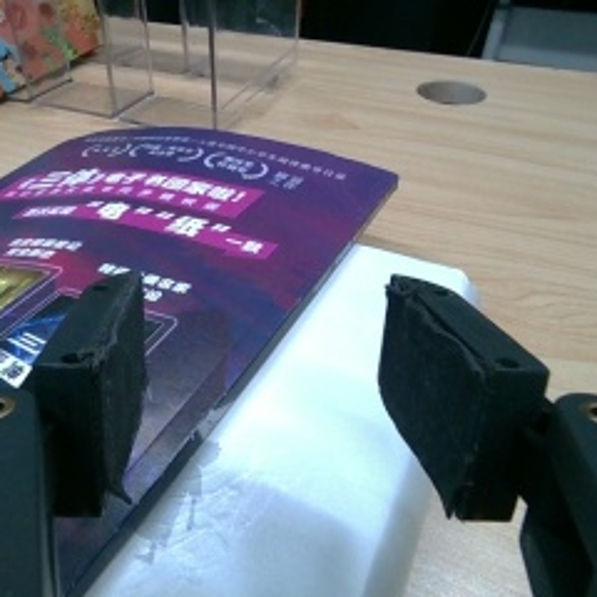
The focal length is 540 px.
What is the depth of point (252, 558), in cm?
11.5
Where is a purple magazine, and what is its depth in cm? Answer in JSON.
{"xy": [68, 262], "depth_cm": 18.3}
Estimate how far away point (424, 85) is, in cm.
41.6
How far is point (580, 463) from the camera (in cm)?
6.0
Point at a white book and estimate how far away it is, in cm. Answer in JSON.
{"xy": [314, 436], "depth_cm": 13.7}
